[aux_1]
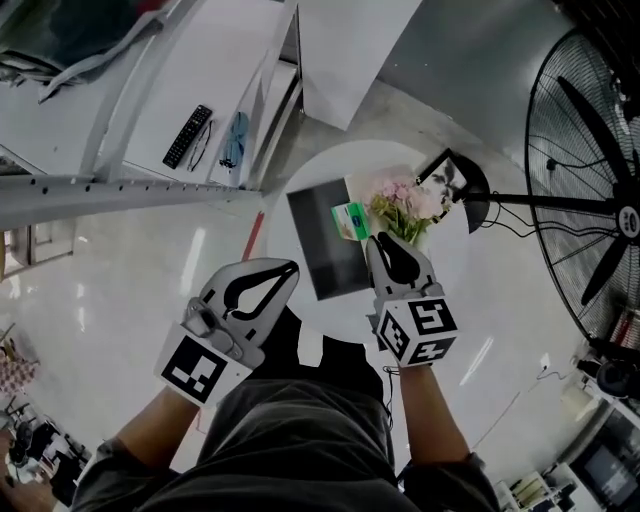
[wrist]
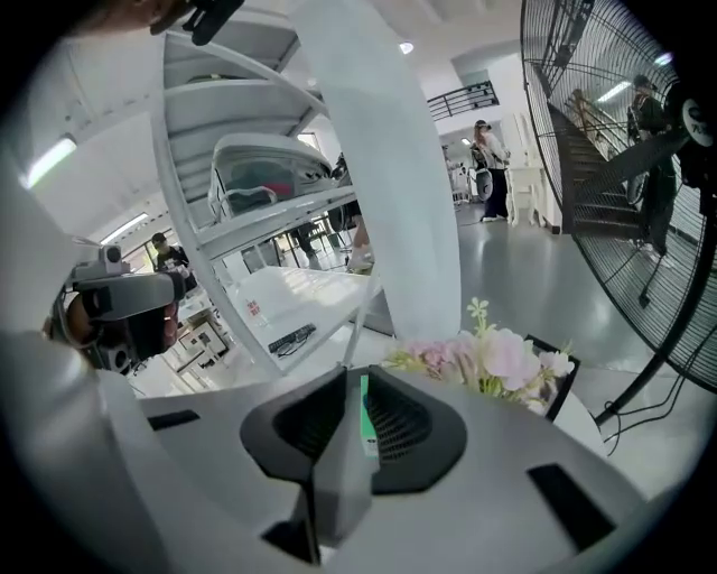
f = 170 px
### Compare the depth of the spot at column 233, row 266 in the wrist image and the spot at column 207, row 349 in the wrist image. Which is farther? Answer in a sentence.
Out of the spot at column 233, row 266 in the wrist image and the spot at column 207, row 349 in the wrist image, the one further from the camera is the spot at column 233, row 266 in the wrist image.

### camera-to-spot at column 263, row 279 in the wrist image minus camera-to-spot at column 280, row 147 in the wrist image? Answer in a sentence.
The spot at column 263, row 279 in the wrist image sits deeper in the scene than the spot at column 280, row 147 in the wrist image, by 120 centimetres.

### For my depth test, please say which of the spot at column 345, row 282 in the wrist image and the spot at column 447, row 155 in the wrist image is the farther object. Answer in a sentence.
Between the spot at column 447, row 155 in the wrist image and the spot at column 345, row 282 in the wrist image, the one that lies farther from the camera is the spot at column 447, row 155 in the wrist image.

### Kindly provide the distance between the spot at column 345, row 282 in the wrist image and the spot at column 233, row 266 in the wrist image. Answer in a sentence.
The real-world distance between the spot at column 345, row 282 in the wrist image and the spot at column 233, row 266 in the wrist image is approximately 421 centimetres.

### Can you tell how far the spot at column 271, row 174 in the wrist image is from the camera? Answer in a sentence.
Measured from the camera, the spot at column 271, row 174 in the wrist image is 36 centimetres away.

